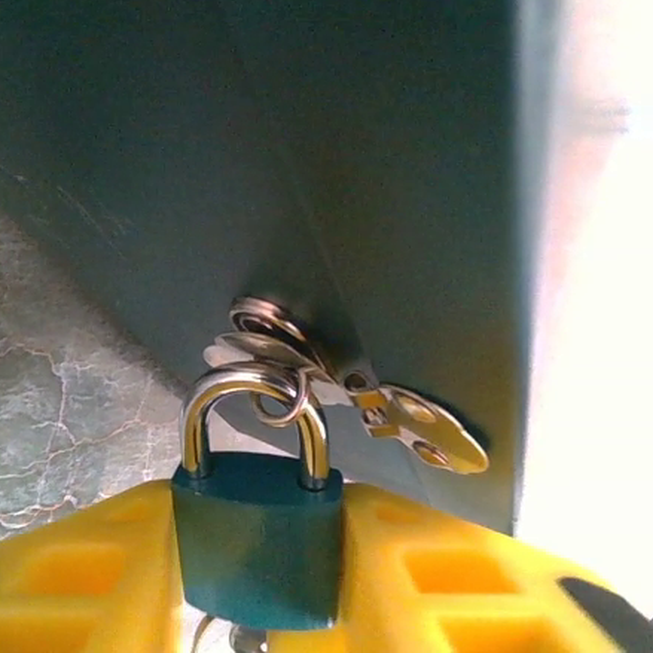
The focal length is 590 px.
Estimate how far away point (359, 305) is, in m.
0.062
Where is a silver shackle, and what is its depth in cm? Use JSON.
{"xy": [262, 378], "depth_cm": 7.5}
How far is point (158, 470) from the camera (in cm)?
15.3
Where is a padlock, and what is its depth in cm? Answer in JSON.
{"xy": [258, 519], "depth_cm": 7.9}
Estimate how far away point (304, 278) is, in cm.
6.4
